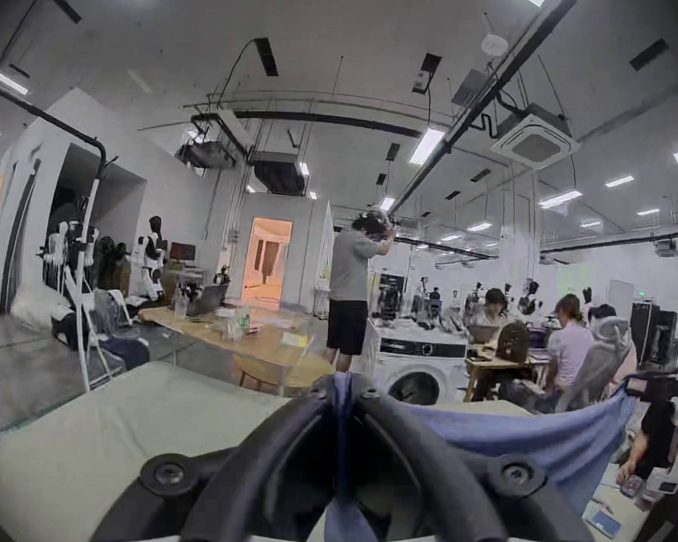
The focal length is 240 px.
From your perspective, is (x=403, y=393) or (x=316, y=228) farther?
(x=316, y=228)

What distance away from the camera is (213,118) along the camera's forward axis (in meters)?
3.315

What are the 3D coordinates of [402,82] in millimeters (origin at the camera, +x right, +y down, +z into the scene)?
(1301, -3896, 3847)

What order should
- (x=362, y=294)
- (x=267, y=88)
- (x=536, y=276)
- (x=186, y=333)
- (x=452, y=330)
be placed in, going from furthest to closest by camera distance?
(x=536, y=276), (x=267, y=88), (x=362, y=294), (x=452, y=330), (x=186, y=333)

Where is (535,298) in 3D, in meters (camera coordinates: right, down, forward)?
(3.518, 0.492, 3.355)

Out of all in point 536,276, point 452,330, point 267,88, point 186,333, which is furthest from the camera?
point 536,276

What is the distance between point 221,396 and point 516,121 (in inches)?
150.91

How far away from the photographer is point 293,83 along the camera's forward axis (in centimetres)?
429.7

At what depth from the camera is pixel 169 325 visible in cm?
104.3

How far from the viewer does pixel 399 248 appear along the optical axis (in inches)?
324.50

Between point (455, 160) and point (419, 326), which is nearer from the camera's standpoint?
point (419, 326)

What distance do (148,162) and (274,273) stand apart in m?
4.081

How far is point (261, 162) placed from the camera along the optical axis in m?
4.696

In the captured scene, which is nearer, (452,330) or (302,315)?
(452,330)

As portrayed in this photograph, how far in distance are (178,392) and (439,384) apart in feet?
4.656

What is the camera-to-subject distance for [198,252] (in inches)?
207.52

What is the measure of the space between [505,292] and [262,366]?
5248 millimetres

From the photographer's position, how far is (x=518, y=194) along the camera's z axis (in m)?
5.475

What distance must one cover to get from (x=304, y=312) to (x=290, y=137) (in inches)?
204.92

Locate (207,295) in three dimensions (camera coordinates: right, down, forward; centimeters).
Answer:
(-79.7, 14.9, 132.0)

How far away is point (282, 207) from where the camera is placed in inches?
243.57

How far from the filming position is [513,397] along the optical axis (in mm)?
1232

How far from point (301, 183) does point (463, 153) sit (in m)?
4.785
